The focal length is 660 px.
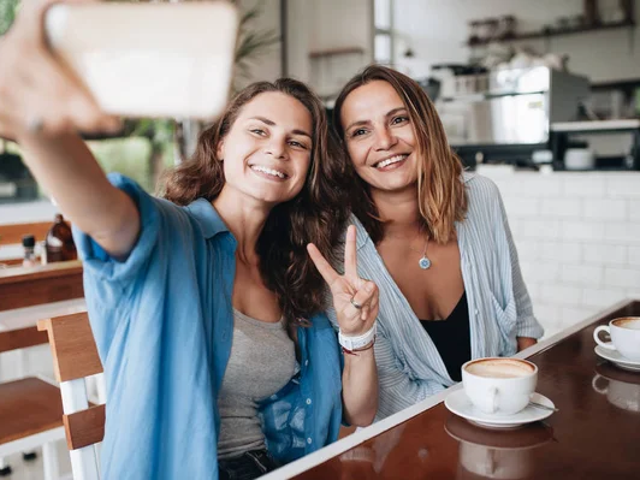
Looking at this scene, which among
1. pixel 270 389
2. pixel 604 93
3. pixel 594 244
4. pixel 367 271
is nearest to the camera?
pixel 270 389

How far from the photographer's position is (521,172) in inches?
145

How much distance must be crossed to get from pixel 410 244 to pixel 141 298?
96cm

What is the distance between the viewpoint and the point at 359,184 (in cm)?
184

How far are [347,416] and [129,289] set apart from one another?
66 cm

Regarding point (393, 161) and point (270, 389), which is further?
point (393, 161)

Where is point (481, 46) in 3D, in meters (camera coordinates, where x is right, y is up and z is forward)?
(2.12, 2.54, 8.71)

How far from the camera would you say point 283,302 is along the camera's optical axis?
1484 mm

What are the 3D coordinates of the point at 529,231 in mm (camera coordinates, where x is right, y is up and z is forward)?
(1159, 46, 3668)

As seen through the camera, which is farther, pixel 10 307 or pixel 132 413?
pixel 10 307

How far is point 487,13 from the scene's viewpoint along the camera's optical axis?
344 inches

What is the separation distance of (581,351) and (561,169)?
2.52 metres

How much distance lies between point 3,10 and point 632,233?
443cm

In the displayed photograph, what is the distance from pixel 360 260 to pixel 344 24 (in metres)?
5.53

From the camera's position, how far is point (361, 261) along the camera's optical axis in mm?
1728

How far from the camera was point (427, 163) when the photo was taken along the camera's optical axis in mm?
1793

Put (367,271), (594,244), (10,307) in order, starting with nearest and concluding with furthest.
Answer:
(367,271)
(10,307)
(594,244)

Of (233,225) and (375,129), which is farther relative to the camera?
(375,129)

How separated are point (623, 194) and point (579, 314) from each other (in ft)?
2.22

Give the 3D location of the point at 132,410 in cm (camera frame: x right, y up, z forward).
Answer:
(-31, -29, 112)

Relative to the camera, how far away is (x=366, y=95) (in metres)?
1.77

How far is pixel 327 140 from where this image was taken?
5.12ft

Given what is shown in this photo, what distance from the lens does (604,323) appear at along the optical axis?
5.30 ft
